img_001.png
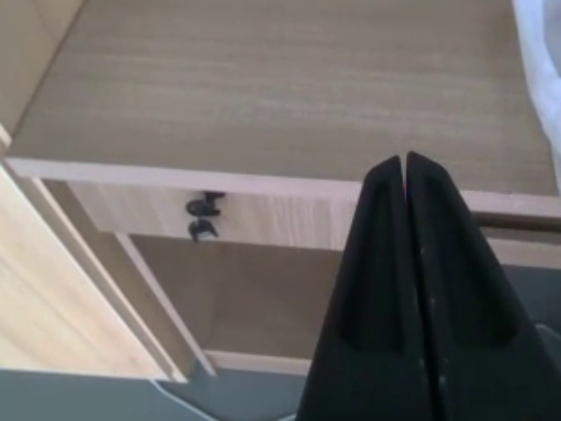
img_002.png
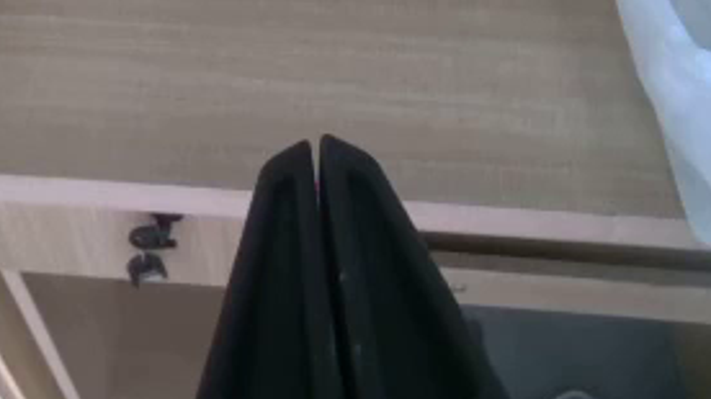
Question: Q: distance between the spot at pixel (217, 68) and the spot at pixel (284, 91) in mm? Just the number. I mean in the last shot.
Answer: 46

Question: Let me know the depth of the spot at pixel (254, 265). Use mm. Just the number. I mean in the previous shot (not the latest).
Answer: 1128

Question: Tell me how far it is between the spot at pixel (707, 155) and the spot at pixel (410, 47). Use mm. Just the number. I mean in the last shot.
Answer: 187

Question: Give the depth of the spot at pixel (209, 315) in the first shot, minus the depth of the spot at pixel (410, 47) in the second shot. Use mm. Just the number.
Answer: 489

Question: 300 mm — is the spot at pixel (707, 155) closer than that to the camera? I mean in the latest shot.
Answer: No.

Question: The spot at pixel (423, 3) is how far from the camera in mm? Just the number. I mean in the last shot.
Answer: 596

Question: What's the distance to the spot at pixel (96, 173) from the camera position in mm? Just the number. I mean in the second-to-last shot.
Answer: 535

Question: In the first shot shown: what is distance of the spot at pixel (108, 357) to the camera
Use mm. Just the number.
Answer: 1002

